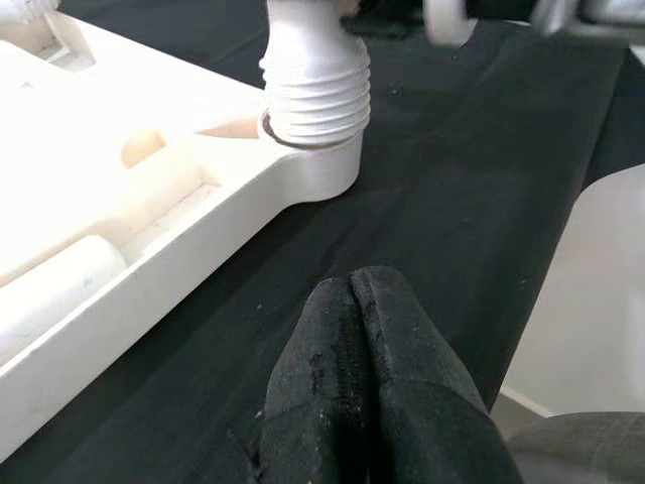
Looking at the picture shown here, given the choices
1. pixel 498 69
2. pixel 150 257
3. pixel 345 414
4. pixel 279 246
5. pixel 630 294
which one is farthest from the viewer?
pixel 630 294

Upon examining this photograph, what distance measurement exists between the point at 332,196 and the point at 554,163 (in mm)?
148

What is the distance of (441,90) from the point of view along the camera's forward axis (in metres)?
0.319

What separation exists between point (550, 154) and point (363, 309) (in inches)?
9.81

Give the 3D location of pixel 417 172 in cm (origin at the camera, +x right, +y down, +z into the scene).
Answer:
(5.8, -4.5, 25.9)

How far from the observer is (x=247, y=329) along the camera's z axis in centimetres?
19.2

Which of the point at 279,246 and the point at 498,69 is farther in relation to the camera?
the point at 498,69

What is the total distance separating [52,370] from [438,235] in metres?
0.187

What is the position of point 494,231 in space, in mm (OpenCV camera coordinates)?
(93, -7, 227)

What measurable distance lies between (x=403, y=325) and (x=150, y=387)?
0.145m

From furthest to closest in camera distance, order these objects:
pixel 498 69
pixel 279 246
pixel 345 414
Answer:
pixel 498 69 → pixel 279 246 → pixel 345 414

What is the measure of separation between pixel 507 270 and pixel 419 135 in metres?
0.118

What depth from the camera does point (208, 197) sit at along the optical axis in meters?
0.239

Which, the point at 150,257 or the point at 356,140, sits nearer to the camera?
the point at 150,257

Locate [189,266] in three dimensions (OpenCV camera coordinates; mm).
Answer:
(-63, 10, 187)

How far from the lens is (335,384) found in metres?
0.062

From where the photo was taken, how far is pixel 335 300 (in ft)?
0.257

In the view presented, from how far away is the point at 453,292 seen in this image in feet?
0.670

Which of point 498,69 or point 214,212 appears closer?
point 214,212

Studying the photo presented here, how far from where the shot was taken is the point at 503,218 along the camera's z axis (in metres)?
0.233

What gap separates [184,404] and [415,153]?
0.200m

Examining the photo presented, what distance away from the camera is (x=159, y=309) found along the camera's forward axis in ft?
0.603

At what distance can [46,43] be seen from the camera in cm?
34.8
